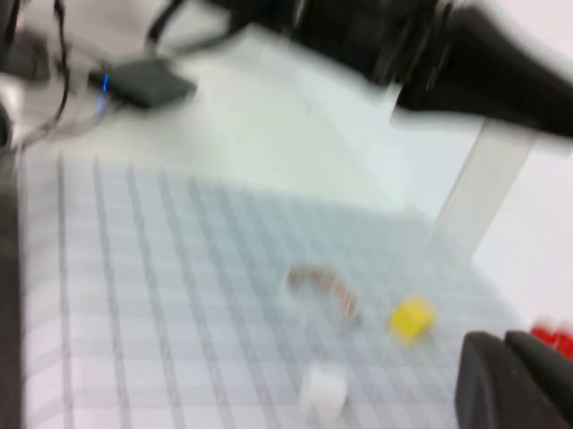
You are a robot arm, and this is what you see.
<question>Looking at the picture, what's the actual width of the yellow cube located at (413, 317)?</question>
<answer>~1.5 inches</answer>
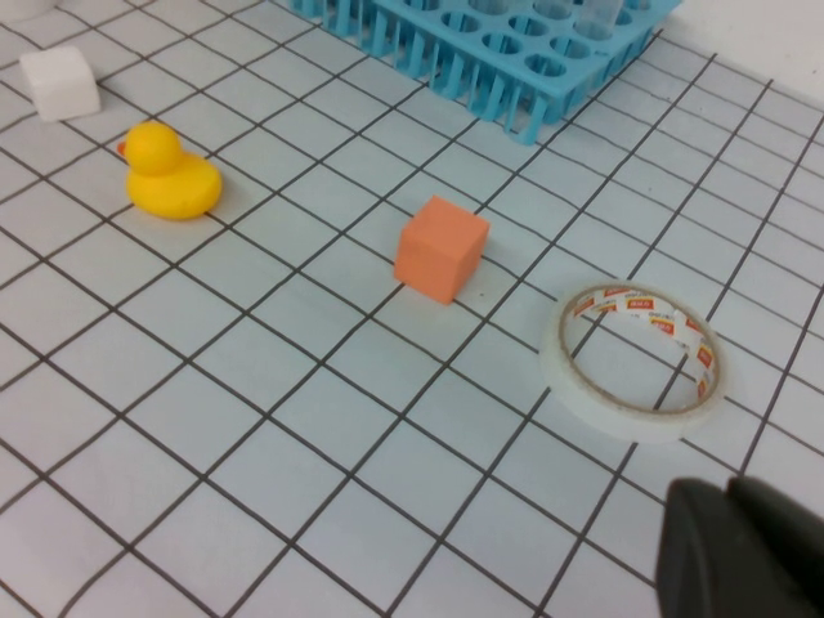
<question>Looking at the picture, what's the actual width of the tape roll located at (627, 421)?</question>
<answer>~3.6 inches</answer>
